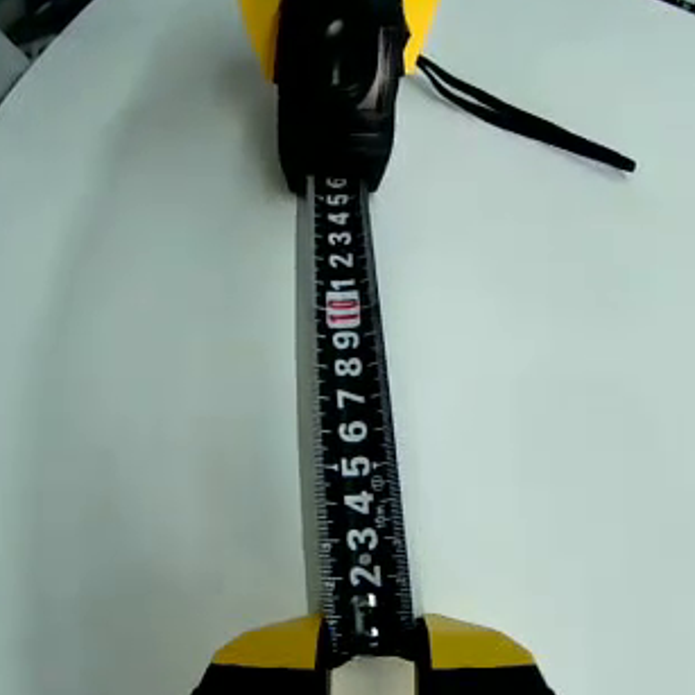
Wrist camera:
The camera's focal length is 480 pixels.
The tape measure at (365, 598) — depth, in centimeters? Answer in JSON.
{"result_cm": 11.0}

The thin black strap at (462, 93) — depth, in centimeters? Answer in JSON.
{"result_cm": 22.0}

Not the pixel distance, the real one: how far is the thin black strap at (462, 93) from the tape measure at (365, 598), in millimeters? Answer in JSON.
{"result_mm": 246}

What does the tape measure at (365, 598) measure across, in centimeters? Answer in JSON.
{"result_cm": 2.0}

